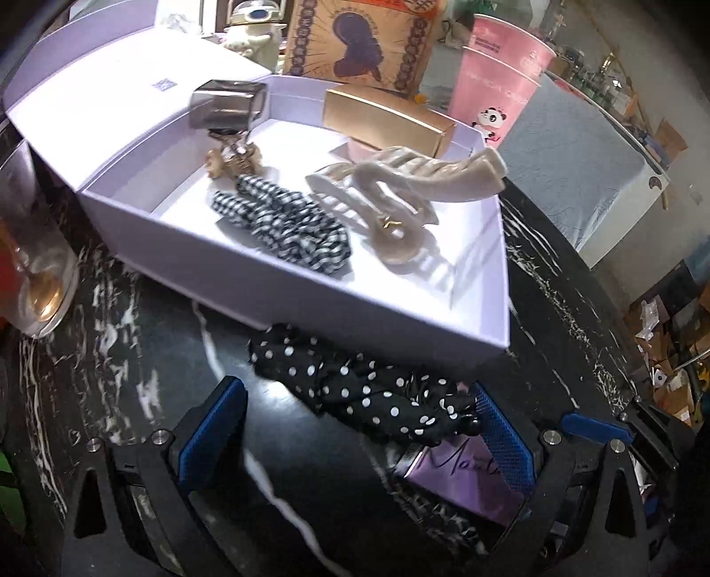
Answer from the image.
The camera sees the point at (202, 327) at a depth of 0.12 metres.
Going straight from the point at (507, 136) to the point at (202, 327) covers 0.87 metres.
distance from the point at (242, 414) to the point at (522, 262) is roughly 0.23 metres
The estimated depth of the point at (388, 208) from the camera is 0.14 metres.
